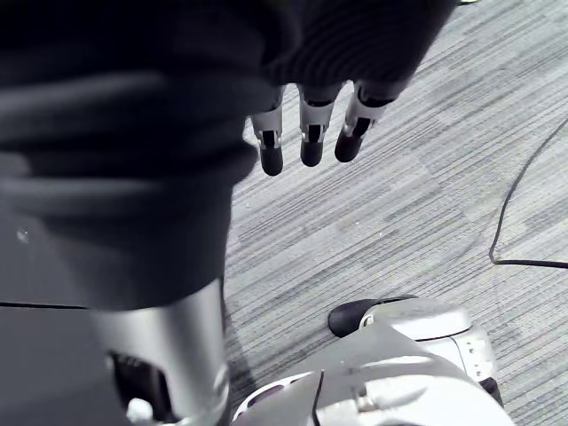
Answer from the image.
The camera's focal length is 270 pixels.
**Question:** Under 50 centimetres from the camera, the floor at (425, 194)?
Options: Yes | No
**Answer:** No

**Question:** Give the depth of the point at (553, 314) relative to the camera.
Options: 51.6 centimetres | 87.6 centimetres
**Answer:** 51.6 centimetres

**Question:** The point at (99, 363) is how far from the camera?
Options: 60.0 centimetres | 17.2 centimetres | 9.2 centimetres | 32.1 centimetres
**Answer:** 32.1 centimetres

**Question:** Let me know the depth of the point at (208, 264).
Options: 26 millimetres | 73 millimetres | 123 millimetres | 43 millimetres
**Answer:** 73 millimetres

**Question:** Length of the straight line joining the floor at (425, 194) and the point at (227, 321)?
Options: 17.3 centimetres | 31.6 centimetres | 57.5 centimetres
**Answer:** 57.5 centimetres

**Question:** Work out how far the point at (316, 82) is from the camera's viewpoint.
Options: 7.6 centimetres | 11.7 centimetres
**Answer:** 7.6 centimetres

